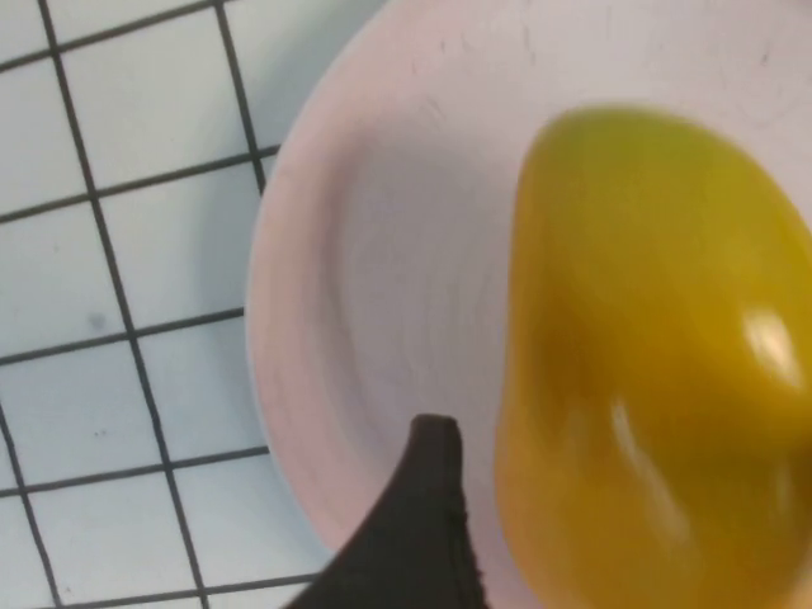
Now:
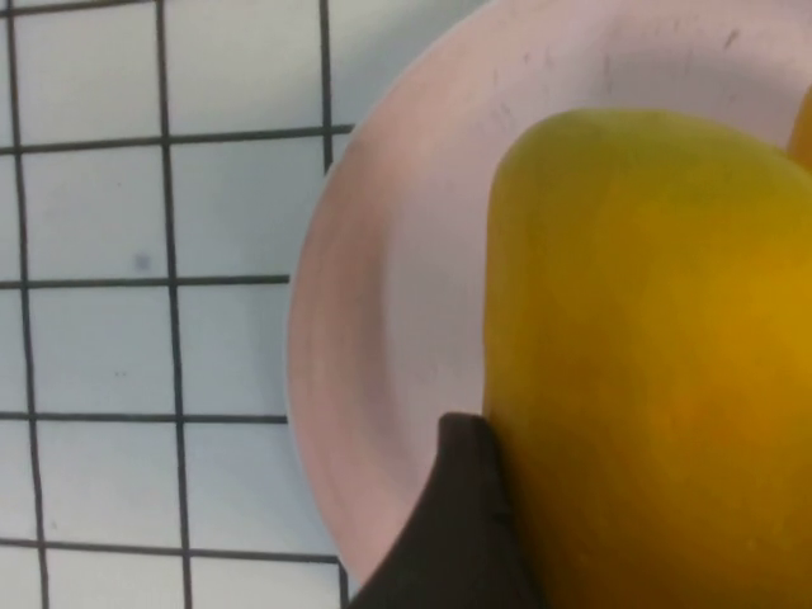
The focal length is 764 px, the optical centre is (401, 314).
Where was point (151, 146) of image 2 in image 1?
[80, 204]
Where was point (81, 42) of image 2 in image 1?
out of view
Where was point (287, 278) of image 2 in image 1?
[242, 310]
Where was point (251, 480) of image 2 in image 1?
[251, 514]
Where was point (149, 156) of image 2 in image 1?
[80, 214]
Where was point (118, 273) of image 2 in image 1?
[75, 335]
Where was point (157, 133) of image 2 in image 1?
[83, 190]
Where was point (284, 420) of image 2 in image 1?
[266, 449]
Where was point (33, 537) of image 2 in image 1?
[50, 604]
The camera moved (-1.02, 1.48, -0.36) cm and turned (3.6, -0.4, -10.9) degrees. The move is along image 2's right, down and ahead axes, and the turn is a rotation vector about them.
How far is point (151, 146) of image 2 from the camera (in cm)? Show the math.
Match in image 1: (80, 204)
Lens distortion: small
Without the rotation = (80, 204) rotated by (-3.6, 0.4, 10.9) degrees = (111, 195)
Parallax in y = 195 − 146 = 49 px
Pixels from centre = 195 − 314 = -119 px
Depth = (focal length × move down − pixels from centre × move ahead) / parallax = (764 × 1.48 − (-119) × (-0.36)) / 49 = (1130.72 − 42.84) / 49 = 1087.88 / 49 = 22.2 cm
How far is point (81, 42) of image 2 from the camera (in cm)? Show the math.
Match in image 1: out of view, so can't triangulate
Depth ≈ 23.0 cm
